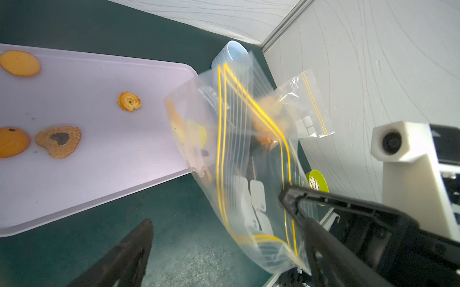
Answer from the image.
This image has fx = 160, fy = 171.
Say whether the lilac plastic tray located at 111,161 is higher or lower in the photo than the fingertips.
higher

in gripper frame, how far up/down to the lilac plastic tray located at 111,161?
3.0 in down

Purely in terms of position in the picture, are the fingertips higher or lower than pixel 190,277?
higher

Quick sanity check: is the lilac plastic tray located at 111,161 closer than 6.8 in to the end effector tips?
no

